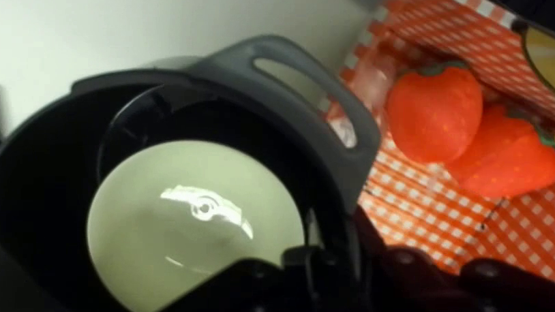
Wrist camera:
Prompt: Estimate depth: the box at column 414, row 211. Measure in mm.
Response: 337 mm

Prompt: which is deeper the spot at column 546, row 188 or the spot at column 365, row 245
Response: the spot at column 546, row 188

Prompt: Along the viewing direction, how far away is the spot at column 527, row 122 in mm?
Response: 265 mm

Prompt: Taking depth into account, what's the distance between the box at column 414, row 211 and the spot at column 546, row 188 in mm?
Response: 76 mm

